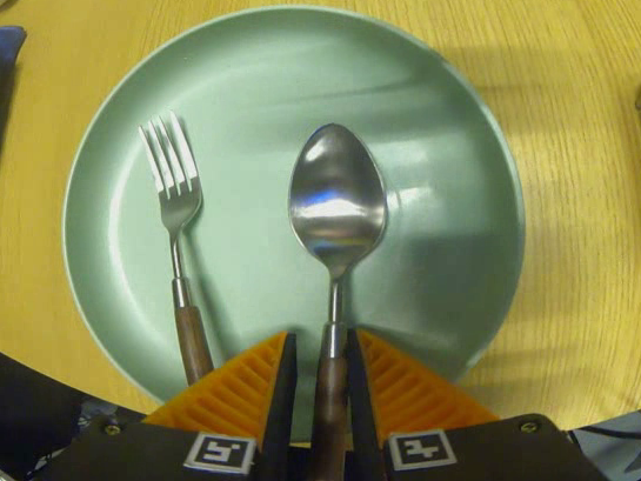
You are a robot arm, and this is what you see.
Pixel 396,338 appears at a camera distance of 6in.
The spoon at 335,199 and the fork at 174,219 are 3in apart.
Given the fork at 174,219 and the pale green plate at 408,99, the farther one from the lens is the fork.
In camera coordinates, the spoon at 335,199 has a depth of 6in.
